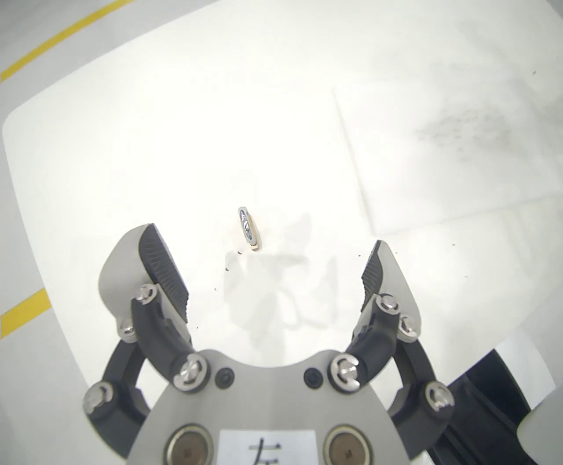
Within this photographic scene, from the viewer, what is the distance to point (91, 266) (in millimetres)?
249

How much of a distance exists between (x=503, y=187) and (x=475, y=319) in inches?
6.90

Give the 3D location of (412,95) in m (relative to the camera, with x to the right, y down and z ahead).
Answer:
(0.187, -0.186, 0.270)

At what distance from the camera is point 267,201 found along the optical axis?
0.257 meters

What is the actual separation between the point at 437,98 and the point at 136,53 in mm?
430

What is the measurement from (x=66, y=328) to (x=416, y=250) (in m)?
0.436

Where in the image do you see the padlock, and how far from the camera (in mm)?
(247, 227), 225 mm

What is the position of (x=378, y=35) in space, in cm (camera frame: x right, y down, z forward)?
(15.2, -28.8, 28.4)

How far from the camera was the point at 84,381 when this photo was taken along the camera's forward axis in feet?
0.759

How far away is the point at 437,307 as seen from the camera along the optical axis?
243 mm

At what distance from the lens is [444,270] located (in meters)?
0.248

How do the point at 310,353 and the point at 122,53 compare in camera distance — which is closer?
the point at 310,353

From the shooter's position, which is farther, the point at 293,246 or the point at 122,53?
the point at 122,53

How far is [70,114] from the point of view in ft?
0.898

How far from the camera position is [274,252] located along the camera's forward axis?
250 millimetres

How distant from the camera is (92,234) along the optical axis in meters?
0.253

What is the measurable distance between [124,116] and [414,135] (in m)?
0.386
